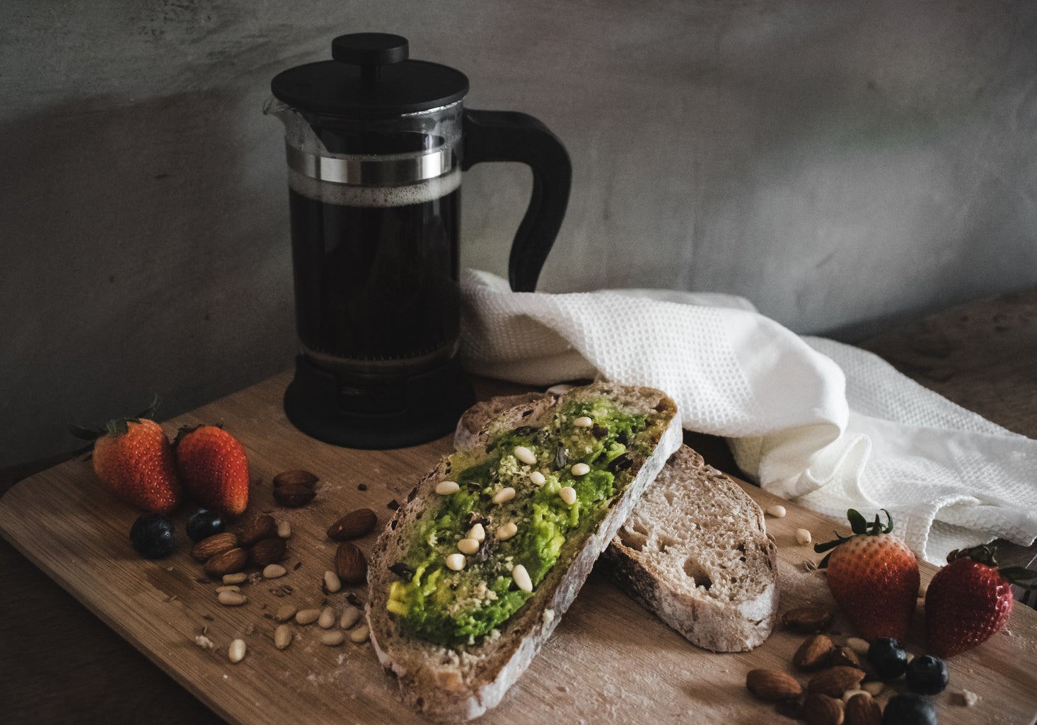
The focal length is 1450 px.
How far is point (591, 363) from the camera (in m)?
0.81
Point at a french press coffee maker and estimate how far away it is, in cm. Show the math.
Pixel: (392, 236)
Edge pixels: (373, 444), (404, 40)
Size in the image = sqrt((404 - 373)^2 + (444 - 40)^2) = 405 px
Actual size: about 20.8 cm
Depth = focal length * actual size / size in the image = 1450 * 20.8 / 405 = 74.5 cm
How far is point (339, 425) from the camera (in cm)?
78.1
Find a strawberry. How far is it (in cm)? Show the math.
Pixel: (872, 578)
Edge pixels: (849, 509), (893, 638)
Size in the image = sqrt((893 - 849)^2 + (638 - 509)^2) = 136 px
Actual size: about 6.2 cm
Depth = focal length * actual size / size in the image = 1450 * 6.2 / 136 = 66.1 cm
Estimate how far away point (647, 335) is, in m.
0.80
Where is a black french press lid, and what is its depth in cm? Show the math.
Pixel: (369, 79)
Edge pixels: (271, 81), (467, 79)
Size in the image = sqrt((467 - 271)^2 + (81 - 79)^2) = 196 px
Actual size: about 9.4 cm
Depth = focal length * actual size / size in the image = 1450 * 9.4 / 196 = 69.5 cm
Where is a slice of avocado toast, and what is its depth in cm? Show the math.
Pixel: (508, 541)
Edge pixels: (400, 682), (636, 389)
Size in the image = sqrt((636 - 400)^2 + (682 - 389)^2) = 376 px
Actual size: about 17.0 cm
Depth = focal length * actual size / size in the image = 1450 * 17.0 / 376 = 65.6 cm
